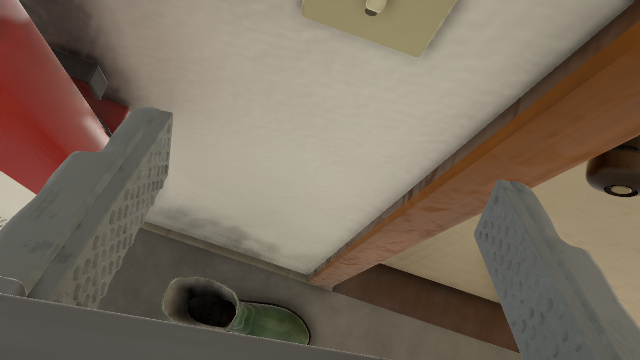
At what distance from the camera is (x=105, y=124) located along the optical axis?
20.66 inches

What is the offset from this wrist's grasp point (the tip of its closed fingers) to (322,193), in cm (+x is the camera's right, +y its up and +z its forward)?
(-0.1, -1.6, 46.3)

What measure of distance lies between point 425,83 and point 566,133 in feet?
0.279

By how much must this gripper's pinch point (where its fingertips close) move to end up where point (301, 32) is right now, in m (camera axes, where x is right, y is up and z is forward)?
(-0.014, 0.086, 0.166)

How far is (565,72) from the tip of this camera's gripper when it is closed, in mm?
168

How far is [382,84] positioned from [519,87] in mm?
84

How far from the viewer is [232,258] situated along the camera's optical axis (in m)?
1.281

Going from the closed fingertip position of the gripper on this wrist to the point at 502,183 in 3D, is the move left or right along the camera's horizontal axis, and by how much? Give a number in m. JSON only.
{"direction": "right", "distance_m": 0.047}

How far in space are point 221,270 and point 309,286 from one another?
211 millimetres

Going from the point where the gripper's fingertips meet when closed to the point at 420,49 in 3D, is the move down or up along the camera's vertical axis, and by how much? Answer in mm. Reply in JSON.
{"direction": "up", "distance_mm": 68}

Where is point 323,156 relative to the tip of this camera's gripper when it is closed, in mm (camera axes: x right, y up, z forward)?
(0, 21, 349)

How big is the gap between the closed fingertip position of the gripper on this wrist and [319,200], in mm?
495

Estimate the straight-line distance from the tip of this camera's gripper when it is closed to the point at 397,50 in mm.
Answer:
163

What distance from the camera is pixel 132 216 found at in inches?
4.75

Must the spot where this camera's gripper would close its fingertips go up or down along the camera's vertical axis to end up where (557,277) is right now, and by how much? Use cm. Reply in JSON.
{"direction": "down", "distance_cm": 2.2}

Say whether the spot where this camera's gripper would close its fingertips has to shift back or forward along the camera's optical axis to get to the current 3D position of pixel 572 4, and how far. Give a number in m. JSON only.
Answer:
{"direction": "forward", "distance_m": 0.081}

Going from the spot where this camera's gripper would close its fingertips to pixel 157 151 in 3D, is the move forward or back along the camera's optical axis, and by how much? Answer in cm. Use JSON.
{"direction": "back", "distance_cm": 2.0}

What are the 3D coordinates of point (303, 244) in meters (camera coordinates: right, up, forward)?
(-0.029, -0.112, 0.943)

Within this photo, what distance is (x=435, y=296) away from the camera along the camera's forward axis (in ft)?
4.338

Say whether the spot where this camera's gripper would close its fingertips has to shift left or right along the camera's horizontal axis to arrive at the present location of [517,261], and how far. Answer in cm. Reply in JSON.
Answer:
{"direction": "right", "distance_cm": 4.4}
